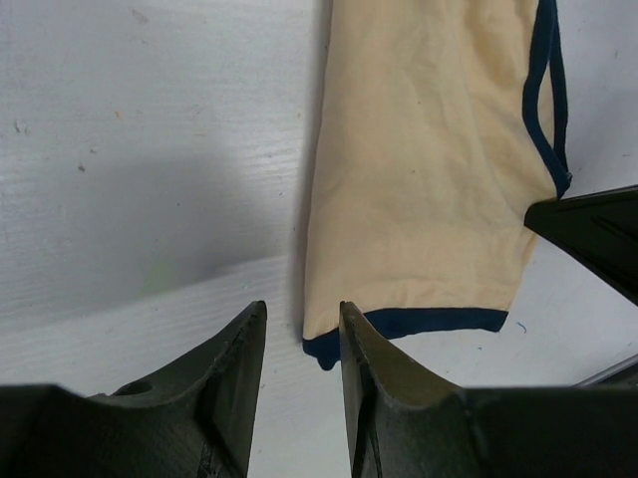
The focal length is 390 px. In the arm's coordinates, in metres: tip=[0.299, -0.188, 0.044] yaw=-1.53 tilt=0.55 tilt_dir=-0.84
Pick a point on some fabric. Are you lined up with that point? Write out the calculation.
Fabric: at (446, 100)
Where the gripper would land: (274, 263)
Gap right in the picture ≈ 0.079 m
Gap up in the picture ≈ 0.067 m
Picture right, in the arm's axes = (cos(yaw), sin(yaw)) = (cos(-1.53), sin(-1.53)) = (0.041, -0.999)
Picture up, in the arm's axes = (-sin(yaw), cos(yaw)) = (0.999, 0.041)
Move = gap right * picture right + gap up * picture up = 0.079 * (0.041, -0.999) + 0.067 * (0.999, 0.041) = (0.070, -0.076) m
New position = tip + move = (0.299, -0.188) + (0.070, -0.076) = (0.369, -0.264) m
Distance to move = sqrt(0.070^2 + (-0.076)^2) = 0.103 m
Lined up (within 0.02 m)? 0.103 >= 0.02, so no
